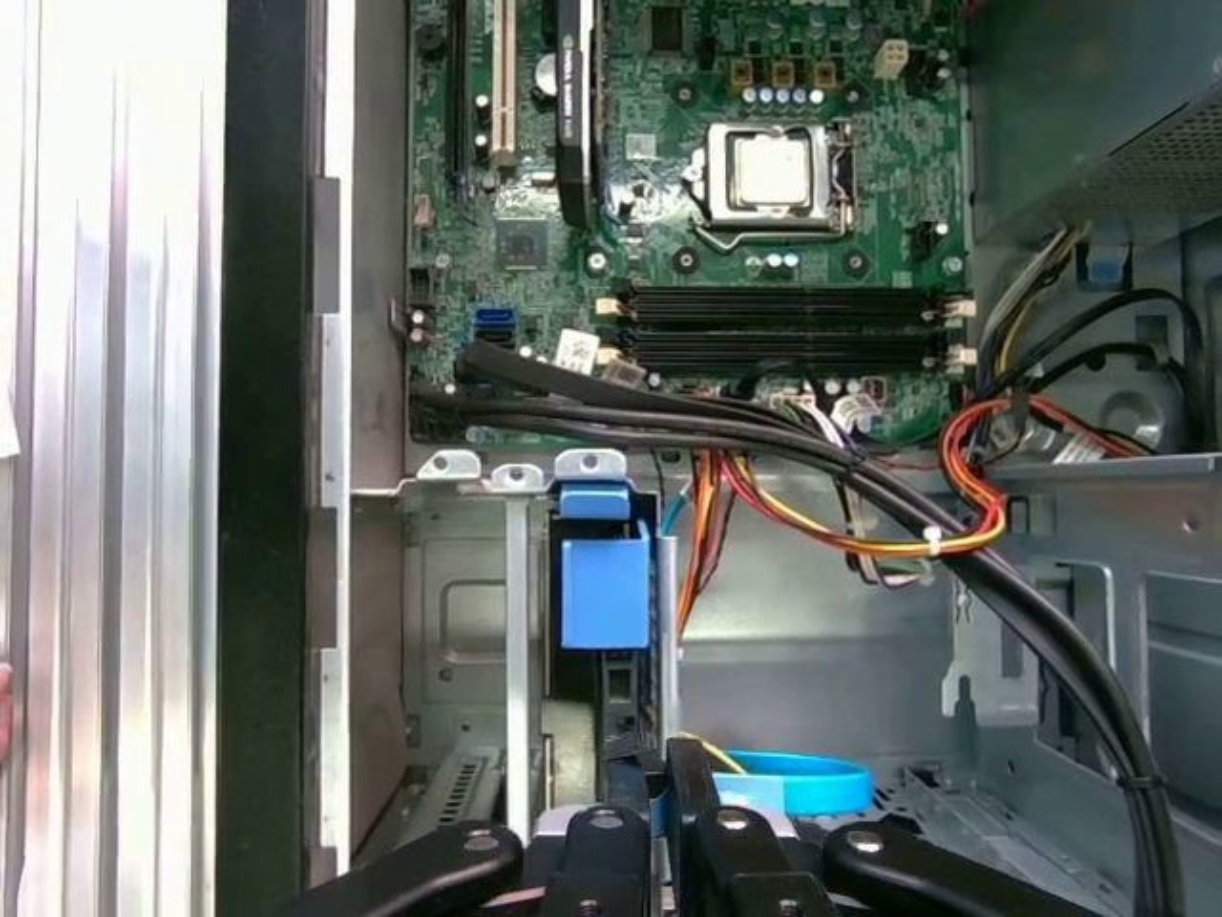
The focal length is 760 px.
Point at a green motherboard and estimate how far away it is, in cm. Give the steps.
Position in the image: (684, 67)
Edge pixels: (409, 191), (963, 191)
Apparent size = 963 − 409 = 554 px
True size ≈ 24.5 cm
Depth = focal length × true size ÷ apparent size = 760 × 24.5 ÷ 554 = 33.6 cm
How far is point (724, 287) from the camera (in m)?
0.324
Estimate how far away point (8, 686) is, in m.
0.325
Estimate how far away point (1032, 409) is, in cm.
29.7
